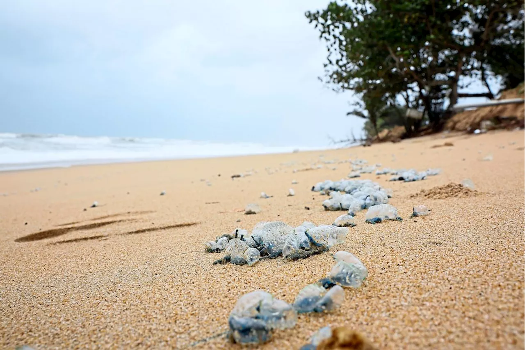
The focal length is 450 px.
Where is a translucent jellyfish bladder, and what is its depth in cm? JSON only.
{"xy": [259, 317], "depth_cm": 40.8}
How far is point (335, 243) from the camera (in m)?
0.56
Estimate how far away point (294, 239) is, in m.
0.55
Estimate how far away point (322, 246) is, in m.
0.55
